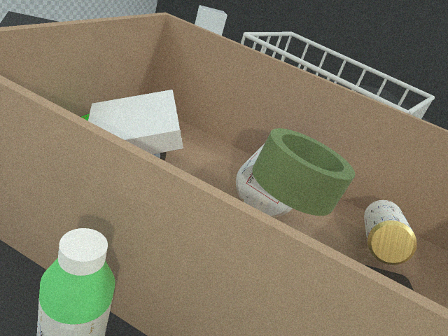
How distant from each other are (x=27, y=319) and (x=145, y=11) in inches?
152.06

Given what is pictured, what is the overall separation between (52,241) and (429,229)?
1.755 ft

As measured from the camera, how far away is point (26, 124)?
311 mm

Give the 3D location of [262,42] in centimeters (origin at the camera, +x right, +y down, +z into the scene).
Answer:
(7.3, -24.1, 75.5)

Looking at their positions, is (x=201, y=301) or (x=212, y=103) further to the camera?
(x=212, y=103)

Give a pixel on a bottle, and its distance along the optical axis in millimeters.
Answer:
(77, 288), 254 millimeters

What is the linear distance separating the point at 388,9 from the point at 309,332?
2.895 m

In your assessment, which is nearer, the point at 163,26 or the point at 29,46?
the point at 29,46

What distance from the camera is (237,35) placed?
3419mm

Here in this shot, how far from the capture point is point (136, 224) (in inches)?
11.90

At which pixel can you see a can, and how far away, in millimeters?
[388, 233], 452 millimeters

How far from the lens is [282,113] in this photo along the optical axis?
24.91 inches

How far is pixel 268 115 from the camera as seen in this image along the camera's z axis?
64.4 centimetres

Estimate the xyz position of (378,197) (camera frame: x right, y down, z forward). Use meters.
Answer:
(0.244, 0.046, 0.620)

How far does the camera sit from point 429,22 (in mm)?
2567

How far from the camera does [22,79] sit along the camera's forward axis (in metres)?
0.442

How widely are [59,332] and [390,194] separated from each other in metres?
0.510

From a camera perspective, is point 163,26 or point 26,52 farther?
point 163,26

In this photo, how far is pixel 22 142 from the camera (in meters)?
0.321
